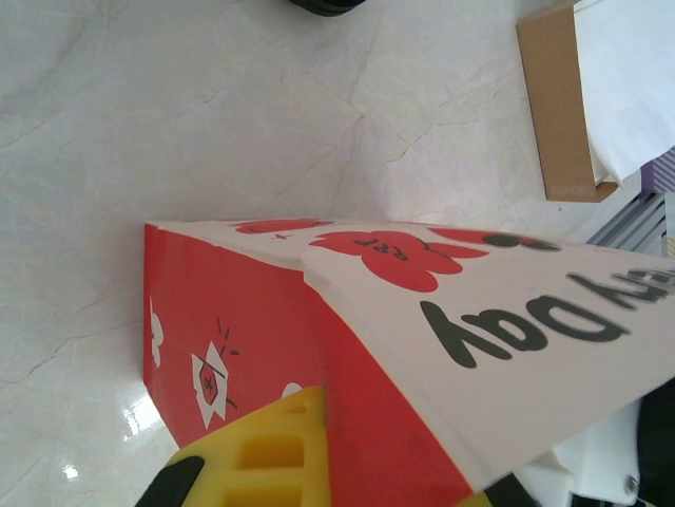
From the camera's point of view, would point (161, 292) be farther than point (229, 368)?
Yes

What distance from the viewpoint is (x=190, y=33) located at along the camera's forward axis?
0.260 metres

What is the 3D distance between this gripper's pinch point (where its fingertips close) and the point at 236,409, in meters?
0.062

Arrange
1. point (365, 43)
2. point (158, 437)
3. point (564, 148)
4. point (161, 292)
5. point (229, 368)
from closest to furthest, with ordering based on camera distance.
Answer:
point (229, 368) < point (161, 292) < point (158, 437) < point (365, 43) < point (564, 148)

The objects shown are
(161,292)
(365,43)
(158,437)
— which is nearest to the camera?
(161,292)

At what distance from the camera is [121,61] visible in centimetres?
24.2

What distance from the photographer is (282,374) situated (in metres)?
0.111

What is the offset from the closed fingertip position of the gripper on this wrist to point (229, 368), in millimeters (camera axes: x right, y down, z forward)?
(-37, 4, 52)

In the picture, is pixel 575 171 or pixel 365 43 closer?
pixel 365 43

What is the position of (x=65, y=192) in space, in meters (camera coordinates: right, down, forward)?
(-0.153, -0.036, 0.237)

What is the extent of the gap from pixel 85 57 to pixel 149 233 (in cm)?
10.5

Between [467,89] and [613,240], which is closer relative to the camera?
[467,89]

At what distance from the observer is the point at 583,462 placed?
131 millimetres

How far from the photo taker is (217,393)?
158 mm

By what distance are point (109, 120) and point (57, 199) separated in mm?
54

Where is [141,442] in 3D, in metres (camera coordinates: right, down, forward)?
(-0.130, 0.128, 0.280)

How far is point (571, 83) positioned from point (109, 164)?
0.425 m

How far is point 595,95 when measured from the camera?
45.4 cm

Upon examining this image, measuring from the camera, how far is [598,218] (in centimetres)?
58.2

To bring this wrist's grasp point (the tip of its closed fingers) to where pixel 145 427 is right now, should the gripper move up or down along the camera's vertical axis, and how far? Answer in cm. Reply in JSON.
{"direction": "down", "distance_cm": 8.2}

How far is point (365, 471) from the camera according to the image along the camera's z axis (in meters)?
0.060

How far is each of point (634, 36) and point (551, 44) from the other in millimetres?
150

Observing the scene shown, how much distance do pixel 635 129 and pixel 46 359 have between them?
0.635 m

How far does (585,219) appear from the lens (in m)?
0.564

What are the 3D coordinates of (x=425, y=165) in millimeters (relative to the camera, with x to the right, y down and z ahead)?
(87, -83, 385)

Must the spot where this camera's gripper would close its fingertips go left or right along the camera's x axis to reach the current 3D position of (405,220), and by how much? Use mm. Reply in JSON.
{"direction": "right", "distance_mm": 67}

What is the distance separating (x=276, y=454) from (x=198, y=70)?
0.259m
